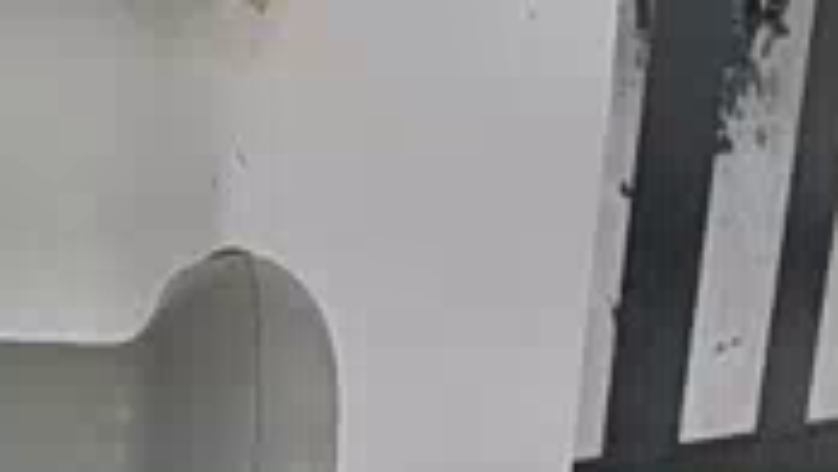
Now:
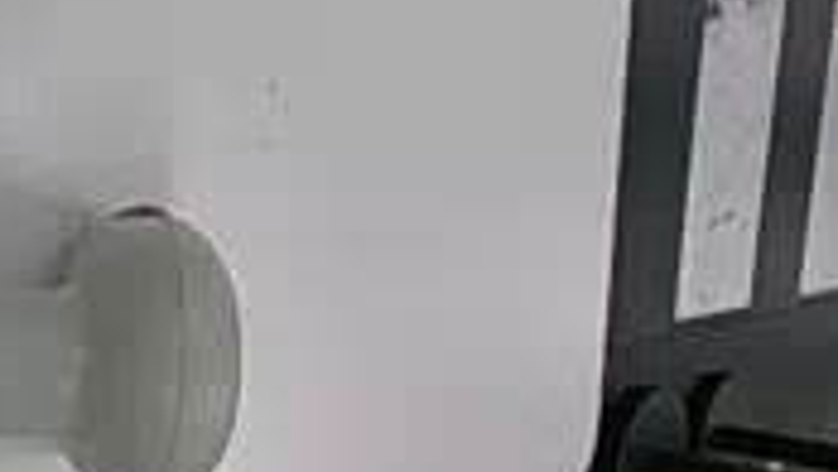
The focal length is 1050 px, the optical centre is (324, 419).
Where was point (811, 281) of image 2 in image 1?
[818, 409]
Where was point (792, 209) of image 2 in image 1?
[800, 338]
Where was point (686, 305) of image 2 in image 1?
[690, 428]
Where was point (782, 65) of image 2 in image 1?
[792, 198]
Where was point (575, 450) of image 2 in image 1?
out of view
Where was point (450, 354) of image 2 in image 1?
out of view
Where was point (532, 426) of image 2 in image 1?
out of view
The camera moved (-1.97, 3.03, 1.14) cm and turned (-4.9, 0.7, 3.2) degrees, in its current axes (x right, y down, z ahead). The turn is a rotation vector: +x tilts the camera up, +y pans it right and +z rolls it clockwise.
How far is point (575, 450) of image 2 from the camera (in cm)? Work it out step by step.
Match in image 1: out of view, so can't triangulate
Depth ≈ 48.7 cm
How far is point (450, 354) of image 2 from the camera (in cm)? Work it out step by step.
Match in image 1: out of view, so can't triangulate
Depth ≈ 40.0 cm
